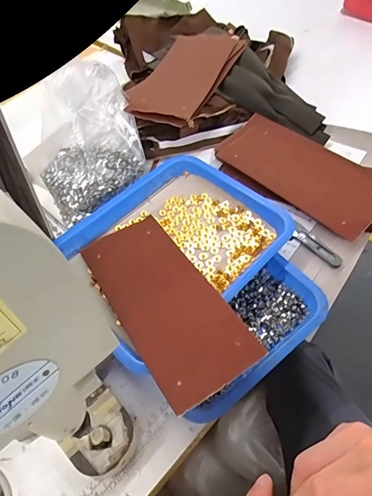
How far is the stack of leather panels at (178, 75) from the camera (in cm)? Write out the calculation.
Opposite edges: (227, 33), (143, 119)
True span: about 21.4 cm
Apparent span = sqrt((227 - 143)^2 + (119 - 33)^2) = 120 px
Focal length: about 380 px
Depth = focal length * true span / apparent span = 380 * 21.4 / 120 = 67.8 cm
